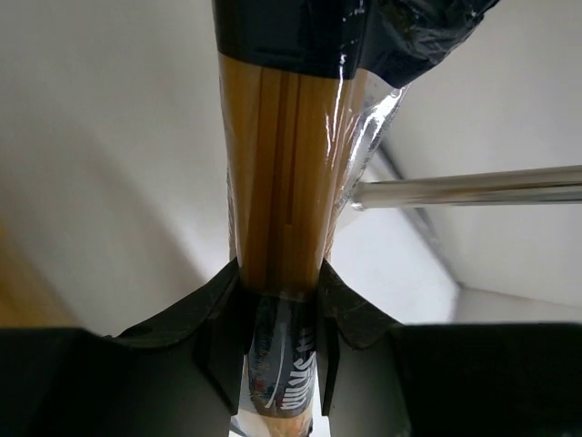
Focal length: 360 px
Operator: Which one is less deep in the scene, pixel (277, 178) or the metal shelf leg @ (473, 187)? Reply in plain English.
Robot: Pixel (277, 178) sits closer.
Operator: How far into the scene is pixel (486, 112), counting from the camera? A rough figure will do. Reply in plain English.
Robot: Around 39 centimeters.
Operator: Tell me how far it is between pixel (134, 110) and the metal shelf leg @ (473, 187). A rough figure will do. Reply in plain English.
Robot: Around 24 centimeters.
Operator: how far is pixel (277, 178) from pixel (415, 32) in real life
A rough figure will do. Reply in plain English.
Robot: Best guess: 6 centimeters.
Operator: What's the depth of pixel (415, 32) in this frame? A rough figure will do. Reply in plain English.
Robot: I'd estimate 10 centimeters.
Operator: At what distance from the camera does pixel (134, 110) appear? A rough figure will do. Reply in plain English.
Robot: Roughly 18 centimeters.
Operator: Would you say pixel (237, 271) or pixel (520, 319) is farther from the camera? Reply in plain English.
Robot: pixel (520, 319)
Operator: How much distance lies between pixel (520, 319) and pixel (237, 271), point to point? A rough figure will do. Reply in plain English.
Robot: About 89 centimeters.
